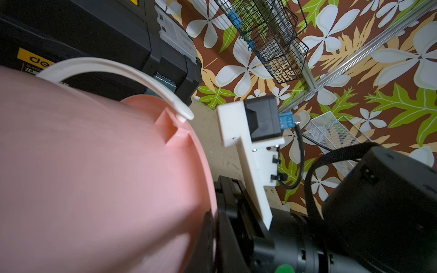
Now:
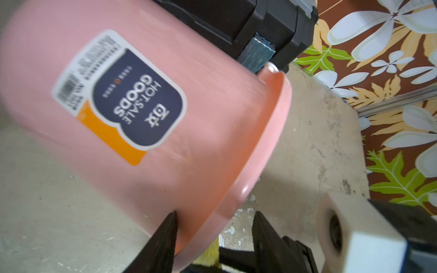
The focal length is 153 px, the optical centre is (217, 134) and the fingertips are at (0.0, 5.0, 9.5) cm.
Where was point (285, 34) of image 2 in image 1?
[180, 74]
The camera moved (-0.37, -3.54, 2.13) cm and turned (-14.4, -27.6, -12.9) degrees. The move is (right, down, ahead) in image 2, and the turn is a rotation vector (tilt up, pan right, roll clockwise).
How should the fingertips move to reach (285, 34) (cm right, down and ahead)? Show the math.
Same point in image 1: (180, 74)
Lens distortion: small, but non-square pixels can throw off triangulation
Estimated depth: about 22.3 cm
Right of the camera: about 10.0 cm
Down from the camera: about -13.6 cm
Offset = (right, down, depth) - fingertips = (10.0, -13.6, 22.3) - (0.0, 5.0, 9.5) = (10.0, -18.6, 12.8) cm
Is that point where the fingertips would close? no
